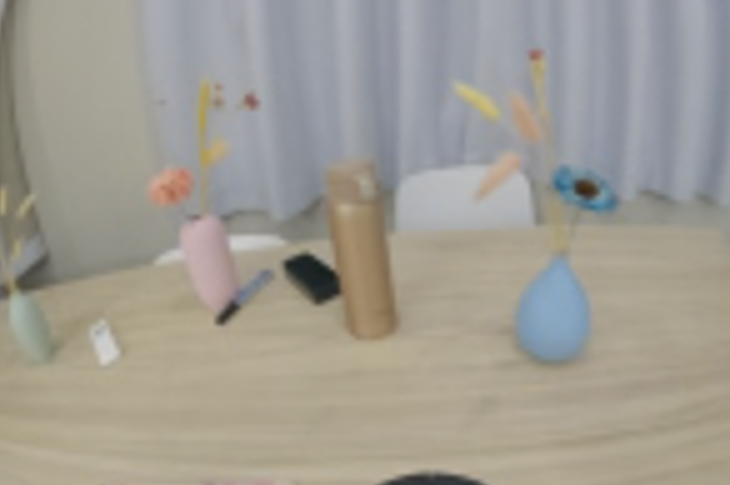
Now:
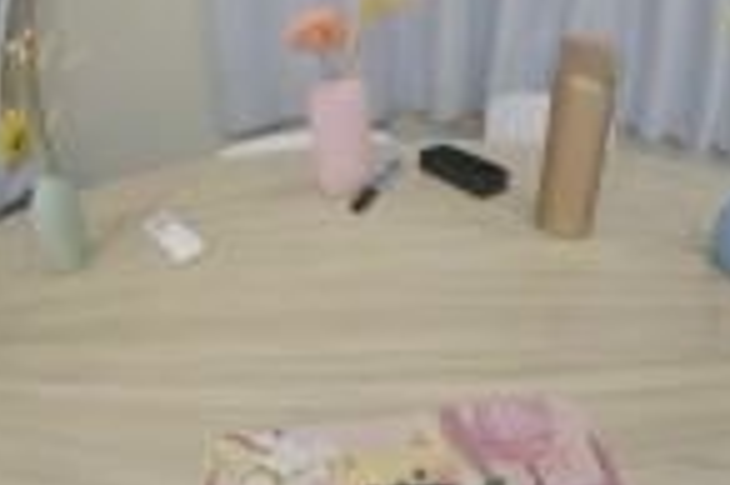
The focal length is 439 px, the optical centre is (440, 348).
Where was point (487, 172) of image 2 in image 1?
[327, 279]
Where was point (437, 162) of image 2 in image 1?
[292, 272]
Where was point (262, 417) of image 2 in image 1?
[120, 478]
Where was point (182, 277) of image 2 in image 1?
[102, 377]
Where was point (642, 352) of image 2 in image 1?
[376, 447]
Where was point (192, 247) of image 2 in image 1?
[112, 354]
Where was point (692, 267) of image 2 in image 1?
[490, 355]
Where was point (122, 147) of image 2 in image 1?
[99, 235]
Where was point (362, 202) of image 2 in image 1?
[226, 315]
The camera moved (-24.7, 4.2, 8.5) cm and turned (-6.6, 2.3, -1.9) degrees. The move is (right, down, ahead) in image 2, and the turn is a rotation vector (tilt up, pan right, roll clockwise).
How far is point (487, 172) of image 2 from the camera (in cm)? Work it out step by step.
In image 1: (327, 279)
Lens distortion: too large to triangulate
Estimated depth ≈ 50.5 cm
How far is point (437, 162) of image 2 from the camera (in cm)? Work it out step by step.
In image 1: (292, 272)
Lens distortion: too large to triangulate
Estimated depth ≈ 53.5 cm
